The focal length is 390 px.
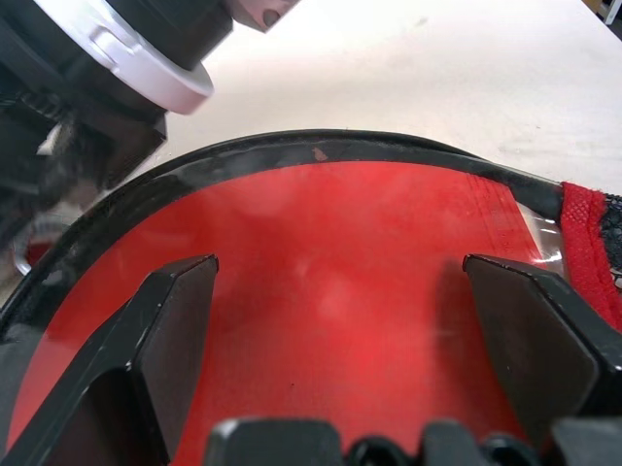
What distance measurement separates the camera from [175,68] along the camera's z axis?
91mm

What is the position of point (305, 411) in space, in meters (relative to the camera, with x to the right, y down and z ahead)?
(-0.001, 0.042, 0.091)

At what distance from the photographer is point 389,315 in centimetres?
10.3

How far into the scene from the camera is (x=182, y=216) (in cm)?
12.5

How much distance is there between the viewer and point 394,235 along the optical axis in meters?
0.12

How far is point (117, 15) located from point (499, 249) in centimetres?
11.4

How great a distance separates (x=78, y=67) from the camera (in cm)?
8.4

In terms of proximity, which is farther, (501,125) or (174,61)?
(501,125)

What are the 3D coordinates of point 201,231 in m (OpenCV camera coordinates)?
(-0.035, -0.001, 0.122)

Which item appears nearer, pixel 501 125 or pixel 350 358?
pixel 350 358

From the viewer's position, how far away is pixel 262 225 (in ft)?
0.41

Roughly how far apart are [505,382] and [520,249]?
0.149 feet

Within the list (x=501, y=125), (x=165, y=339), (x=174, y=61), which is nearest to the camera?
(x=165, y=339)

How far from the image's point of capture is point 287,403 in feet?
0.30

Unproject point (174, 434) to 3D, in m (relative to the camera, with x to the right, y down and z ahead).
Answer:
(-0.025, 0.037, 0.069)

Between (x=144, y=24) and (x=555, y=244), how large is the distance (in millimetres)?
124

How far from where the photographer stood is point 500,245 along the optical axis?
0.371ft

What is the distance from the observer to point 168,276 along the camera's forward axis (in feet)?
0.25

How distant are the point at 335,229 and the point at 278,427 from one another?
74mm

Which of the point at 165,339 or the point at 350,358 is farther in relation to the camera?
the point at 350,358

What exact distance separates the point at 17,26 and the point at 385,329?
108mm

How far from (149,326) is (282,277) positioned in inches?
2.02

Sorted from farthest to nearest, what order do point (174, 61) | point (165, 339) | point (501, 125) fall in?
point (501, 125)
point (174, 61)
point (165, 339)
